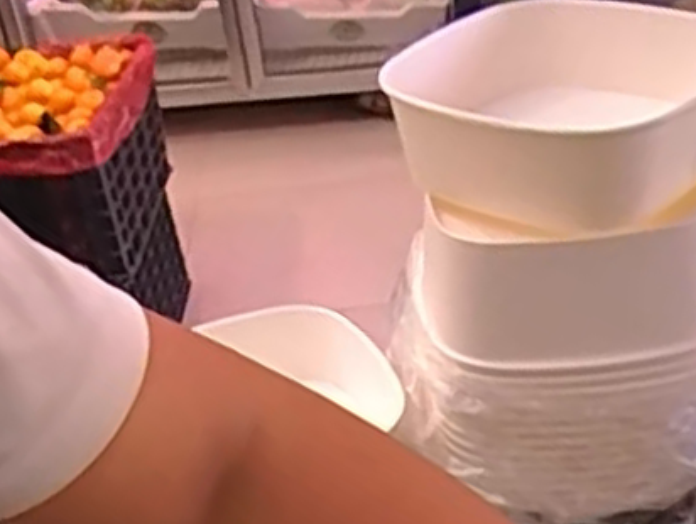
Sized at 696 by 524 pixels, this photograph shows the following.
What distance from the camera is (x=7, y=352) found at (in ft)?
1.031

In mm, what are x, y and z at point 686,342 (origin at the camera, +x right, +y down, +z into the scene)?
(165, 39, 522)

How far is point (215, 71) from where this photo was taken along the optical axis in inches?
113.02

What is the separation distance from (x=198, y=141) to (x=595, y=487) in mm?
2385

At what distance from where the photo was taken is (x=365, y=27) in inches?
113.06

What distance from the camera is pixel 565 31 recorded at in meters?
0.631

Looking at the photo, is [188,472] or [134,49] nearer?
[188,472]

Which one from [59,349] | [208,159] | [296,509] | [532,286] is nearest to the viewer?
[59,349]

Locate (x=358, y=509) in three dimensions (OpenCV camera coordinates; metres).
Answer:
(0.004, 0.083, 0.365)

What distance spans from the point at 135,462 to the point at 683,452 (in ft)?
0.991

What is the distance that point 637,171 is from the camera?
1.573 ft

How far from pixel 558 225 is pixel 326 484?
0.663 feet

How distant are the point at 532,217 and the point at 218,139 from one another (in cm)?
238.2

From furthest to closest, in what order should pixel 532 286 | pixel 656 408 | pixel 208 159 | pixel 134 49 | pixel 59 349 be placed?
pixel 208 159 → pixel 134 49 → pixel 532 286 → pixel 656 408 → pixel 59 349

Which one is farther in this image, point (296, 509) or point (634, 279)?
point (634, 279)

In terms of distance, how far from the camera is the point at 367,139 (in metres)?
2.784

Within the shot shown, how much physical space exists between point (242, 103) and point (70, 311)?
2578mm

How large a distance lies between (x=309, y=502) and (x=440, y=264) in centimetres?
27.3

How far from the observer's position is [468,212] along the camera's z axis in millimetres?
548

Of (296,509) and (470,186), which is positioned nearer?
(296,509)

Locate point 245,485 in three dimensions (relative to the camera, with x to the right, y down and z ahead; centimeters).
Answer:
(-3.4, 7.5, 36.5)

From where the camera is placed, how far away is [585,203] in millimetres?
496

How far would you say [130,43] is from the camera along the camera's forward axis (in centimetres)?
209.2
